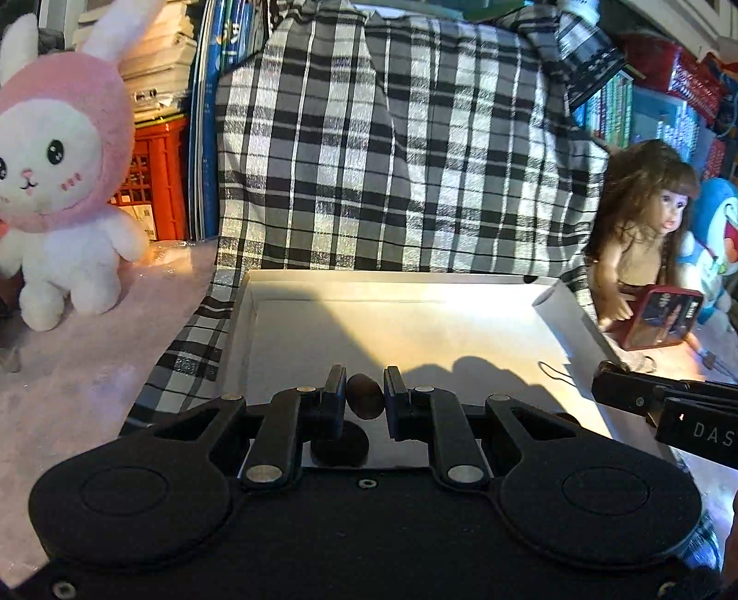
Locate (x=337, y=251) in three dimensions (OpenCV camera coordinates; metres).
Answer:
(-0.027, -0.035, 0.312)

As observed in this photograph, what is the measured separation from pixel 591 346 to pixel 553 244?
0.385ft

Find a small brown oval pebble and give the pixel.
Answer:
(365, 402)

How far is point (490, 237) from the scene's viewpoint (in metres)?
0.315

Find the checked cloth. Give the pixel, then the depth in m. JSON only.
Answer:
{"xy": [396, 151], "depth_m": 0.282}

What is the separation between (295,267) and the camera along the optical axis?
309 millimetres

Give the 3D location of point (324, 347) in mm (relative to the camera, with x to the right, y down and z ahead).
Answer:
(-30, 41, 247)

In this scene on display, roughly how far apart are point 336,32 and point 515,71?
17.7 cm

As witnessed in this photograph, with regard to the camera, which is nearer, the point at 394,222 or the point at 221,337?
the point at 221,337

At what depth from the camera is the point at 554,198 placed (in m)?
0.309

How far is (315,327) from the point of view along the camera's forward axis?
262 mm

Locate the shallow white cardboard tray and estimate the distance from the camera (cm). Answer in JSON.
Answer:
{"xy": [571, 323], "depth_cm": 28.3}

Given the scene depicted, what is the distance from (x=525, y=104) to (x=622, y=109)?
0.252 m

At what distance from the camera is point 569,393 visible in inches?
9.31

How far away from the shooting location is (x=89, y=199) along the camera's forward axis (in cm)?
20.0

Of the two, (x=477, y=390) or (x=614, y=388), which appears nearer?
(x=614, y=388)

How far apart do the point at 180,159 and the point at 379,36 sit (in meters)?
0.230

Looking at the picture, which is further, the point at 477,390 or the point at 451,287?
the point at 451,287

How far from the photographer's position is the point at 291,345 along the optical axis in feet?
0.800

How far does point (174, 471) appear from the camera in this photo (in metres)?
0.054
